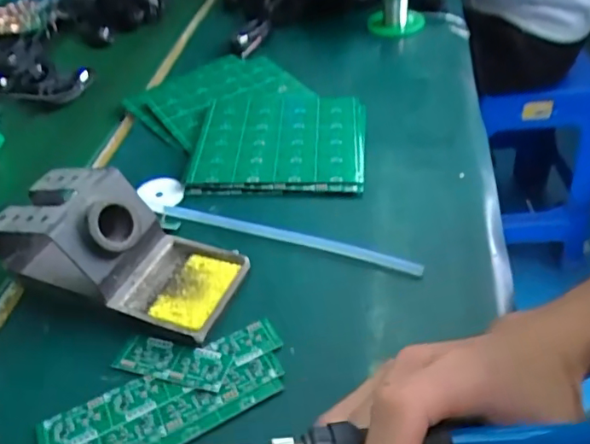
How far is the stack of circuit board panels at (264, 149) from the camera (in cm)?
47.9
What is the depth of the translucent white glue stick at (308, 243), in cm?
39.8
